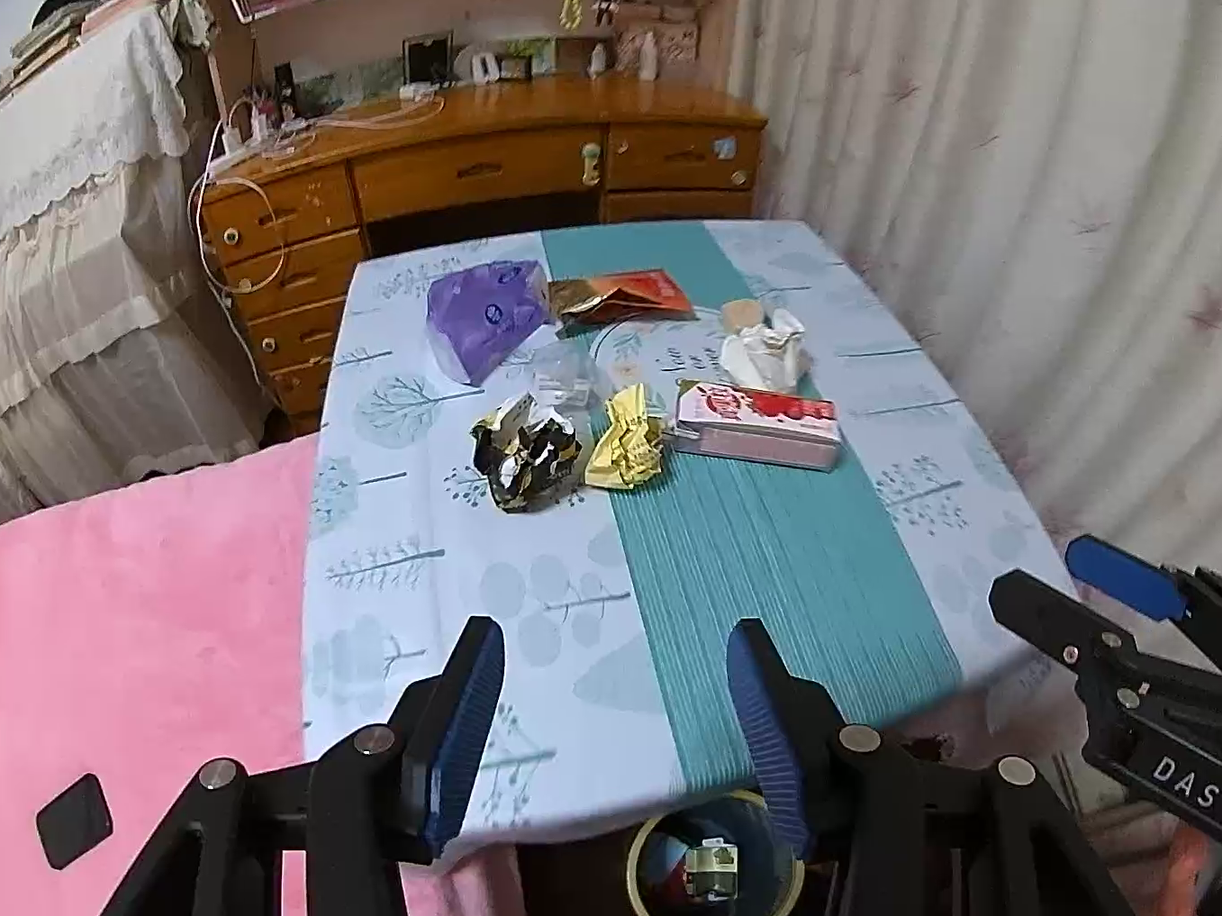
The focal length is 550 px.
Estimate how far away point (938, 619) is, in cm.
38.8
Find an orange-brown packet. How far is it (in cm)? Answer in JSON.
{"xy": [622, 294], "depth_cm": 56.6}
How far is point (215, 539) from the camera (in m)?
0.567
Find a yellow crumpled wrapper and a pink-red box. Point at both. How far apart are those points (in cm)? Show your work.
Yellow crumpled wrapper: at (629, 442), depth ≈ 43.5 cm
Pink-red box: at (756, 425), depth ≈ 44.8 cm
Difference across the image ≈ 10.8 cm
Depth difference = 44.8 − 43.5 = 1.3 cm
Straight-line distance = √(difference across the image² + depth difference²) = √(10.8² + 1.3²) = 10.9 cm
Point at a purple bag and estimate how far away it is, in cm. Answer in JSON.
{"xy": [484, 314], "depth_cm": 51.2}
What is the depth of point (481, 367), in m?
0.518
